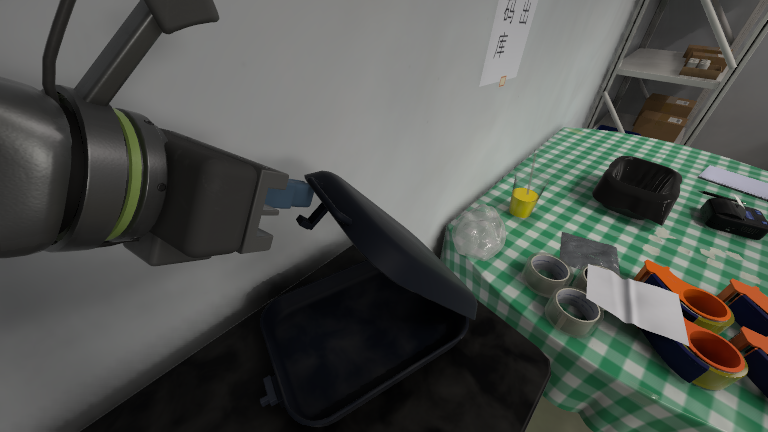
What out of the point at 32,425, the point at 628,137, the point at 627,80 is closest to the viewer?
the point at 32,425

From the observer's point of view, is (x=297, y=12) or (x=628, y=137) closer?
(x=297, y=12)

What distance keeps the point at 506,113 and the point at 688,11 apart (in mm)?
2350

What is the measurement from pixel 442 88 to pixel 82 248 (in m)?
0.577

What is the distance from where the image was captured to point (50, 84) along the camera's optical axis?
0.367 ft

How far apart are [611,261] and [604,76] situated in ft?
5.066

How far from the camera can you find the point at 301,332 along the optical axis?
0.394 meters

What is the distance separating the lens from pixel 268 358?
37.1 centimetres

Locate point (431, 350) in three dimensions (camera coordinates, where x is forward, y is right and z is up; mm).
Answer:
(377, 59, -167)

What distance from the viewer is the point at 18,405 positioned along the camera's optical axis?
11.26 inches

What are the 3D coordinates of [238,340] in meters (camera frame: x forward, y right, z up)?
(0.389, -0.187, -0.160)

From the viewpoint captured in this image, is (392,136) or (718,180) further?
(718,180)

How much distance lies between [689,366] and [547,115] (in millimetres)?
972

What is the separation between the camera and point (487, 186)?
1.042 m

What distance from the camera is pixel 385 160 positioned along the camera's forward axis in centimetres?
54.8

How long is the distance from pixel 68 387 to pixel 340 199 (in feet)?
1.144

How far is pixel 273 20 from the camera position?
307mm

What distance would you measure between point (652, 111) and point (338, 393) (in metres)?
2.766

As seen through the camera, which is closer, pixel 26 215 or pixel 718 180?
pixel 26 215

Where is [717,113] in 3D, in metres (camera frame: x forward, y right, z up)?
(2.183, 2.403, 0.738)

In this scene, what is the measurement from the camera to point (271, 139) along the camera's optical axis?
14.27 inches

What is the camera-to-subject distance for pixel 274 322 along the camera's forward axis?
1.310 ft

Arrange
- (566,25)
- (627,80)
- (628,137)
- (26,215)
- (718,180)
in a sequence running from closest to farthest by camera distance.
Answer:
(26,215)
(566,25)
(718,180)
(628,137)
(627,80)
